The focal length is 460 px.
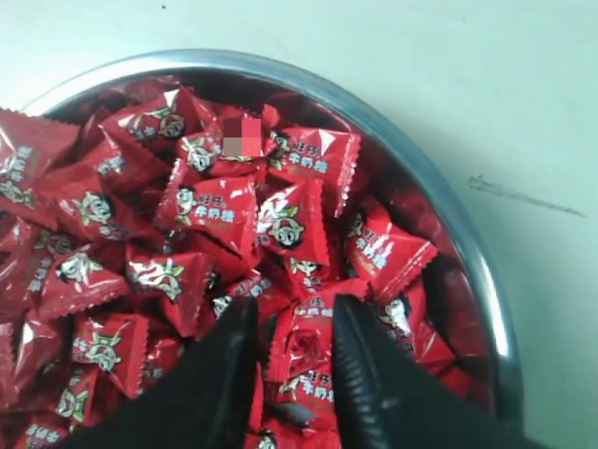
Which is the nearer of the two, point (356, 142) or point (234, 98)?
point (356, 142)

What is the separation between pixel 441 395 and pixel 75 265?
0.14 metres

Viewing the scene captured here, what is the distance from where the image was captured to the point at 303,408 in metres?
0.16

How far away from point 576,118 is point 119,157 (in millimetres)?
173

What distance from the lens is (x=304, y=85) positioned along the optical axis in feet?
0.53

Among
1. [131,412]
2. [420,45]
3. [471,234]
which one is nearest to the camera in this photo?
[131,412]

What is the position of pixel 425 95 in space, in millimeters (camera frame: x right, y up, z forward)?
(52, 44, 188)

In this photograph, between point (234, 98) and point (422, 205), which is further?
point (234, 98)

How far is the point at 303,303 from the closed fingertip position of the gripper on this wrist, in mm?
47

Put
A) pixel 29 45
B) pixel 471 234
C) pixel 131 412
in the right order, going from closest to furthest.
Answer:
pixel 131 412 → pixel 471 234 → pixel 29 45

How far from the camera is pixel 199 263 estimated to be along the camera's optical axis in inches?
6.72

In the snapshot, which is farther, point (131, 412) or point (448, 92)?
point (448, 92)

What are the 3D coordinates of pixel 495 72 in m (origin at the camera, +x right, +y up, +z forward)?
(0.078, 0.052, 0.183)

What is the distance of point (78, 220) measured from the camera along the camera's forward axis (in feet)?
0.55

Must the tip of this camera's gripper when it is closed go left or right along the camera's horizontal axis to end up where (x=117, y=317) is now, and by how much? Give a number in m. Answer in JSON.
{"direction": "left", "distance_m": 0.065}

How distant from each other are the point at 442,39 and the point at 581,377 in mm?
137

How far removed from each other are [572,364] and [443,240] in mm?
69

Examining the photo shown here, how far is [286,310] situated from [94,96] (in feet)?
0.37

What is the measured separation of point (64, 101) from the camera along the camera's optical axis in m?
0.18

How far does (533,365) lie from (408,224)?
6.8 cm

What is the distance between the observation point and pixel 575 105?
175 millimetres

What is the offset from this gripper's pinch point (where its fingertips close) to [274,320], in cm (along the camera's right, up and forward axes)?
(-0.9, -1.4, 6.2)

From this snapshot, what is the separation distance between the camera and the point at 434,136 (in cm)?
18.6

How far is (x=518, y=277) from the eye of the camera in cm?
17.3

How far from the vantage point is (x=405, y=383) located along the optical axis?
77 mm

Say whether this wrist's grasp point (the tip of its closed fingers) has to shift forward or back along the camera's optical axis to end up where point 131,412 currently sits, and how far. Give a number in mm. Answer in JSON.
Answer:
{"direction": "back", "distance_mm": 53}

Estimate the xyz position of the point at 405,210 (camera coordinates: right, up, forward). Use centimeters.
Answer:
(4.0, -0.2, 17.0)
